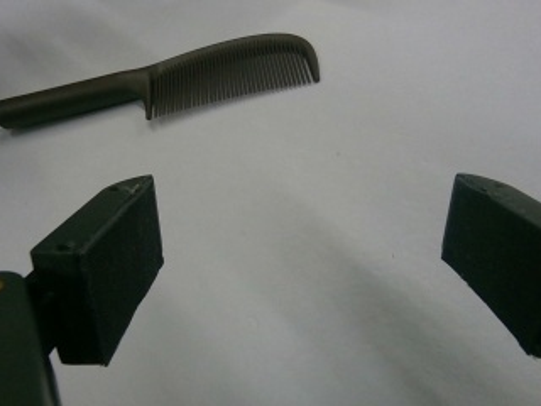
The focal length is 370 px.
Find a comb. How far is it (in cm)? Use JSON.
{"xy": [174, 76], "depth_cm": 23.0}
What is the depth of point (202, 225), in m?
0.18
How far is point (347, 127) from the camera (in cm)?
19.0
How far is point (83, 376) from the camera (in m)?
0.15
